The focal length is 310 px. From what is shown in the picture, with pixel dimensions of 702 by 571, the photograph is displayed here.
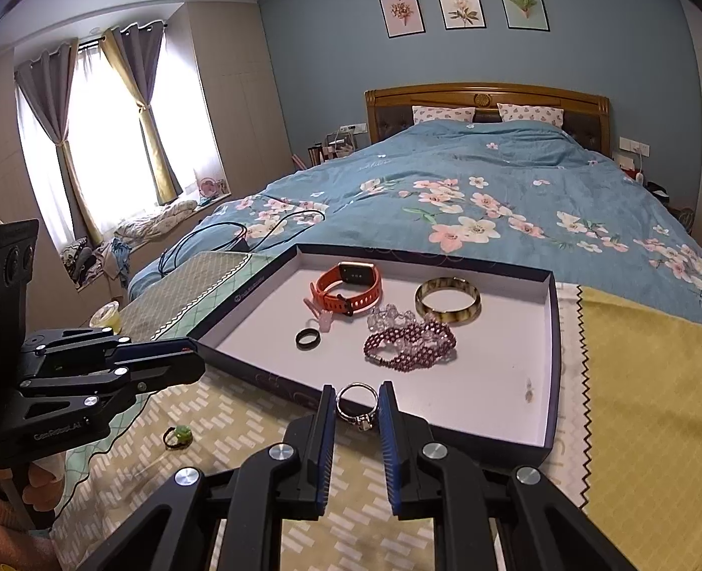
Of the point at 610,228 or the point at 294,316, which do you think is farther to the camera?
the point at 610,228

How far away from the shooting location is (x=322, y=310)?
0.951 ft

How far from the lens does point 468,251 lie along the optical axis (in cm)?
48.4

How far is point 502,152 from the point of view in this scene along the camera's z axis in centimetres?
132.3

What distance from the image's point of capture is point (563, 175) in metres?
0.919

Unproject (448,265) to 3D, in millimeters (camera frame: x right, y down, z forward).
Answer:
(97, -21, 299)

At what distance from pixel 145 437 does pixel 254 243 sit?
0.657 m

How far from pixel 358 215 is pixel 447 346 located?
1.522 ft

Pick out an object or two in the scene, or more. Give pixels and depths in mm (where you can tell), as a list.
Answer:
- dark blue box lid (551, 353): 186 mm
- silver ring (356, 405)

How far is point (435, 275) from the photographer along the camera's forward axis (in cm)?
31.0

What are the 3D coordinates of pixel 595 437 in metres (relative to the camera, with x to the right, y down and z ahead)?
(0.161, 0.094, 0.135)

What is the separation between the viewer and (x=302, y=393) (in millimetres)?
193

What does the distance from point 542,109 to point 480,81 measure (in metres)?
0.509

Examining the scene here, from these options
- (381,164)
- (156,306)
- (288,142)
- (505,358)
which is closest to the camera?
(505,358)

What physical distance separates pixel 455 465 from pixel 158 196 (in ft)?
9.066

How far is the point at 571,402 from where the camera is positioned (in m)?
0.163

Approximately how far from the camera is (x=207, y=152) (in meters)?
2.228

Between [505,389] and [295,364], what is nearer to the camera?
[505,389]
